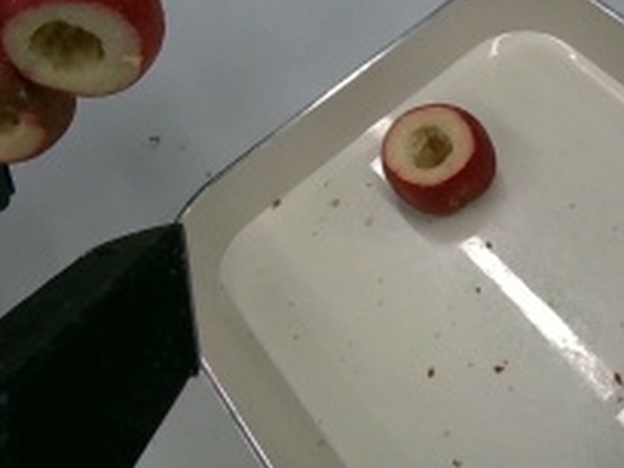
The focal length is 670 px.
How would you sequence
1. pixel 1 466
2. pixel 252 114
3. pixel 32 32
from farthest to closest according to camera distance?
1. pixel 252 114
2. pixel 32 32
3. pixel 1 466

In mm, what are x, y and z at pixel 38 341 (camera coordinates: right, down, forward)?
(-25, 10, 69)

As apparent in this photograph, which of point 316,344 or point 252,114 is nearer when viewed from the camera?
point 316,344

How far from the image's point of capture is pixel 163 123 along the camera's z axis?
24.1 centimetres

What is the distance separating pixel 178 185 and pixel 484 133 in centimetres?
10.3

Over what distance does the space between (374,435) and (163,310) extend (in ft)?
0.322

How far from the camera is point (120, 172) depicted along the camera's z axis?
237 millimetres

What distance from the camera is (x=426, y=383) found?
17.1 cm

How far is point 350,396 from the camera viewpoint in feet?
0.579

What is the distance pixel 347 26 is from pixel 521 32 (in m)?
0.063

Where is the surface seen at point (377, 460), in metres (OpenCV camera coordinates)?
(0.017, 0.056, 0.168)

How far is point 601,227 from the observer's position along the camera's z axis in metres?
0.170

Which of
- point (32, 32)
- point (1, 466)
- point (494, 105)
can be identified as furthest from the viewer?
point (494, 105)

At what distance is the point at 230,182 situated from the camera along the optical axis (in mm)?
201

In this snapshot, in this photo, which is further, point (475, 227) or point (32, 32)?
point (475, 227)

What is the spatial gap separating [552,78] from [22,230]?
17.9cm

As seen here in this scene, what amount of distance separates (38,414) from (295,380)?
0.121m

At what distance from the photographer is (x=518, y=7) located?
0.199 m

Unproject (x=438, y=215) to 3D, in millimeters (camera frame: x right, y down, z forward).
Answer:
(37, -5, 188)

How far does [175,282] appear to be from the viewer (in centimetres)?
9.0

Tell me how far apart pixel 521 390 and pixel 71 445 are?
0.388 feet

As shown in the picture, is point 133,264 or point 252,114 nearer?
point 133,264

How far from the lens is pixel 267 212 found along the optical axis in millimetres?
209
